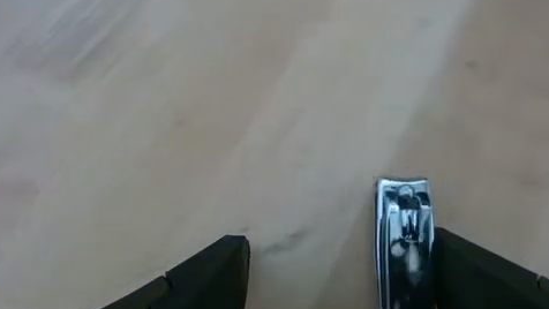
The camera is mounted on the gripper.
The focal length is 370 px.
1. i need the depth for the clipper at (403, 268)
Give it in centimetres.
In camera coordinates, the clipper at (403, 268) has a depth of 9.6 cm.
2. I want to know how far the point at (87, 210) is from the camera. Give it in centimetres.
Seen from the camera, the point at (87, 210) lies at a depth of 11.7 cm.
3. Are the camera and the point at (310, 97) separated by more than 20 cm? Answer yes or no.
no
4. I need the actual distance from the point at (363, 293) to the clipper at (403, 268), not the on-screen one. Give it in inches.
The distance separating the point at (363, 293) and the clipper at (403, 268) is roughly 0.5 in.
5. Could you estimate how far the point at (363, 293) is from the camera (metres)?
The point at (363, 293) is at a depth of 0.100 m.
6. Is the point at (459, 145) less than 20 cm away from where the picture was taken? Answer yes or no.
yes
